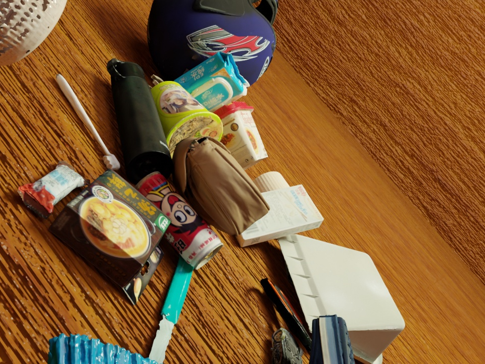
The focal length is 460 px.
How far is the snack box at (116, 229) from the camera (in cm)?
53.6
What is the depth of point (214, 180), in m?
0.628
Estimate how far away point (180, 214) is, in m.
0.588
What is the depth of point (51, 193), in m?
0.509
